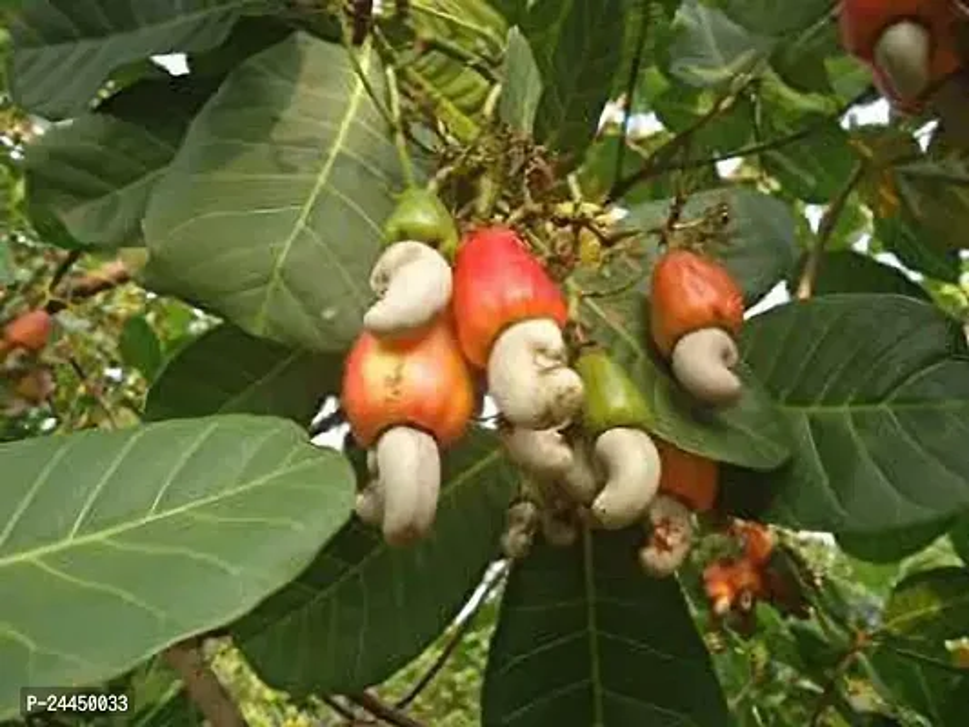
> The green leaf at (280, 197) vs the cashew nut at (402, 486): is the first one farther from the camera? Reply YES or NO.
YES
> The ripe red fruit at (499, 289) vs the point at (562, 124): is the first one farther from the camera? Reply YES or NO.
NO
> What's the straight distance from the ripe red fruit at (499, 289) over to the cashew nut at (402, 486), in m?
It's about 0.060 metres.
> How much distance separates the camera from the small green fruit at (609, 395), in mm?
The small green fruit at (609, 395) sits about 759 millimetres away.
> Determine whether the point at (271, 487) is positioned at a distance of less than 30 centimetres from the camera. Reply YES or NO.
NO
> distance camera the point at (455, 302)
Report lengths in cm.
75.7 centimetres from the camera.
